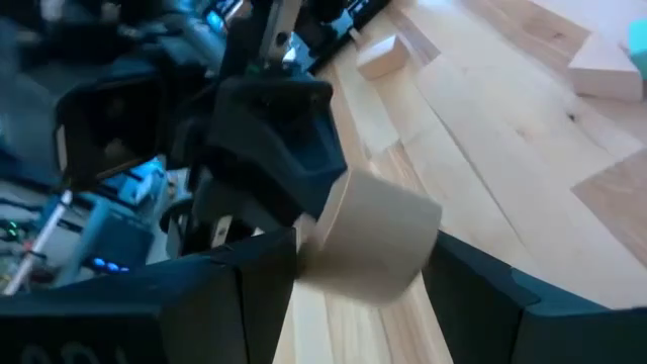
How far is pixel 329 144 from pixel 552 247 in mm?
165

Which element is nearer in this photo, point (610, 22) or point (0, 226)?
point (610, 22)

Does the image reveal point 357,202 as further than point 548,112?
No

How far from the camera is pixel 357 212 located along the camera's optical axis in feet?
0.284

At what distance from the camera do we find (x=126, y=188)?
4.181m

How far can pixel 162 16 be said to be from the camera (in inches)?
6.83

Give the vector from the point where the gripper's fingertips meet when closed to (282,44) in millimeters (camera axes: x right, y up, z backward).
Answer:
(-29, 78, -27)

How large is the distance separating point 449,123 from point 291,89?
0.735ft

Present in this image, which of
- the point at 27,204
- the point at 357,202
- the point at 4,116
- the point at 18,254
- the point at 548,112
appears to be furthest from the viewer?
the point at 27,204

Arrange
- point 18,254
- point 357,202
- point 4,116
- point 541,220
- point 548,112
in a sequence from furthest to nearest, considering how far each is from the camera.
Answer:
point 18,254
point 548,112
point 541,220
point 4,116
point 357,202

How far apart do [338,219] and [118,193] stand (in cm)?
477.2

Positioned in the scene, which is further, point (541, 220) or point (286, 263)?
point (541, 220)

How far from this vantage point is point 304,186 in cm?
12.4

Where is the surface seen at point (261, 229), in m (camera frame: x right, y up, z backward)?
(-0.030, -0.020, -0.150)

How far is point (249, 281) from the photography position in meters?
0.067

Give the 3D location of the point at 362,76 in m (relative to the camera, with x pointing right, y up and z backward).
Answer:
(0.049, 0.151, -0.452)

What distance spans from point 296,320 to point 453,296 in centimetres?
27.3

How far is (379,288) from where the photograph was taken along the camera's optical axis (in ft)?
0.309

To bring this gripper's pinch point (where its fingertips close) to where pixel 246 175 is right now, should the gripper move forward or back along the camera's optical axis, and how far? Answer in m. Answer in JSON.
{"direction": "forward", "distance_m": 0.047}

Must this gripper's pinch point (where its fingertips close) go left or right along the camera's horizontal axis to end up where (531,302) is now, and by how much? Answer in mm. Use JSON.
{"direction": "right", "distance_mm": 27}

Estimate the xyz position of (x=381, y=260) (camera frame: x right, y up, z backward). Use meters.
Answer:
(0.015, -0.020, -0.088)

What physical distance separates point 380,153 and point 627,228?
219 millimetres

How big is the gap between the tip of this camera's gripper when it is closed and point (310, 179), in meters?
0.031

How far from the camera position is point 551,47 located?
0.918 ft

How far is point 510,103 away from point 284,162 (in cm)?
24.0

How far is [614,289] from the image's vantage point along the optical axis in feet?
0.577

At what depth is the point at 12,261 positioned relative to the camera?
272.6cm
